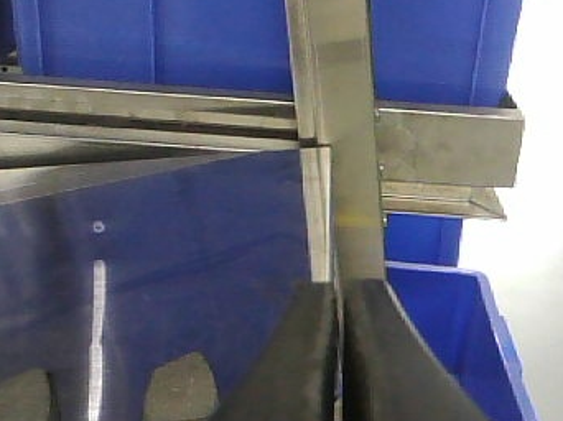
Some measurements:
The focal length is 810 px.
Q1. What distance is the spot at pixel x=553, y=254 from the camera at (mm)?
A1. around 2419 millimetres

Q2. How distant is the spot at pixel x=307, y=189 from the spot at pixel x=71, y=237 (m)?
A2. around 0.166 metres

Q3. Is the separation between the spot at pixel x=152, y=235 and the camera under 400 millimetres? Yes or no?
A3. no

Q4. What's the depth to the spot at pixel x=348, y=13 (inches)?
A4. around 24.4 inches

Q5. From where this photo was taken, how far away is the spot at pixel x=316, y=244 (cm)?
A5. around 52.1 centimetres

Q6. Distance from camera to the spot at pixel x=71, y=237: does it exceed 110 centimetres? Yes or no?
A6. no

